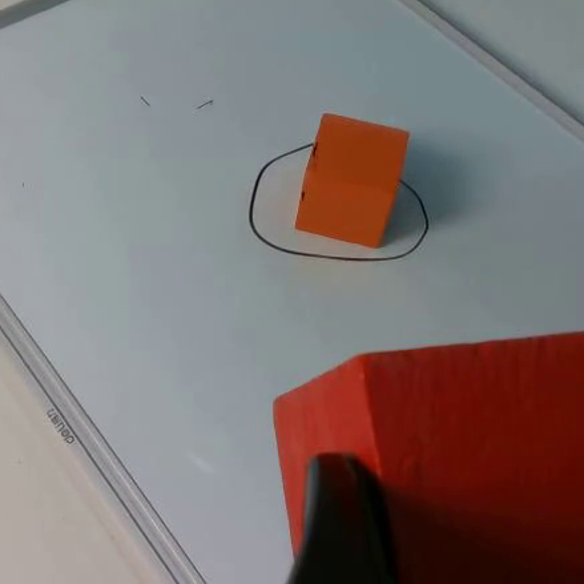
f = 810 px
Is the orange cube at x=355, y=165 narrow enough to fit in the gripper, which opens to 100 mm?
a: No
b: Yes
b: Yes
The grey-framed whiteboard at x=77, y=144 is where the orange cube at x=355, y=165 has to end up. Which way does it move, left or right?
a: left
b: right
a: left
